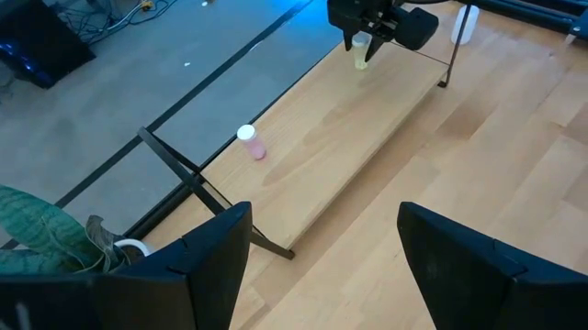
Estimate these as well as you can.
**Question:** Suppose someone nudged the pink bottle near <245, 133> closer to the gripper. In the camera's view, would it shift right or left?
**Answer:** right

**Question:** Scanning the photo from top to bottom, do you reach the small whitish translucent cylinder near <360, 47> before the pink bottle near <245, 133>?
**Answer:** yes

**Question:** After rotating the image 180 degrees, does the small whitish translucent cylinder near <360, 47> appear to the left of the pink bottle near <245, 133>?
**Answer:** yes

